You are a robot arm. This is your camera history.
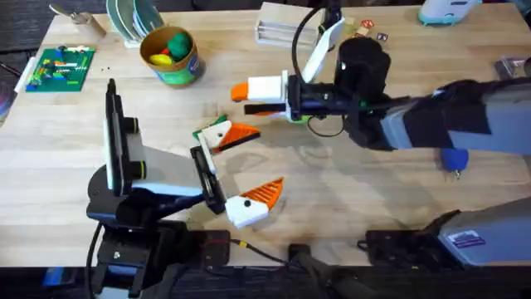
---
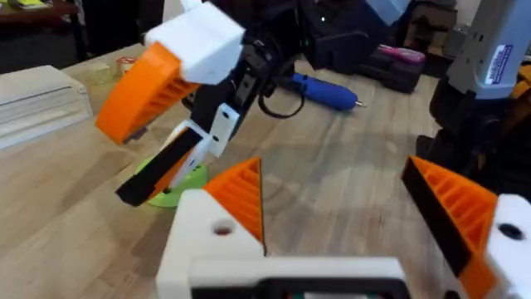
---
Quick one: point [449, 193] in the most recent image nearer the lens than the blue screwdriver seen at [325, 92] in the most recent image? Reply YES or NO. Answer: YES.
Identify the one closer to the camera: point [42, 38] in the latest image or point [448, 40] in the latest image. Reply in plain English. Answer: Closer: point [448, 40] in the latest image
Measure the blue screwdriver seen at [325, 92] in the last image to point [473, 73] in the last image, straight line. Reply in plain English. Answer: Looks like 11.2in.
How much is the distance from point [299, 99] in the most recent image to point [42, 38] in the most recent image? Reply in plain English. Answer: Straight line: 133.6in.
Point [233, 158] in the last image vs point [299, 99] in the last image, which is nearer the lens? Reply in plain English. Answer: Point [233, 158] in the last image sits closer.
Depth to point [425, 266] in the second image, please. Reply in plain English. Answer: About 13.5in.
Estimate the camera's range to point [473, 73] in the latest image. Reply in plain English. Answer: Somewhere near 14.1in.
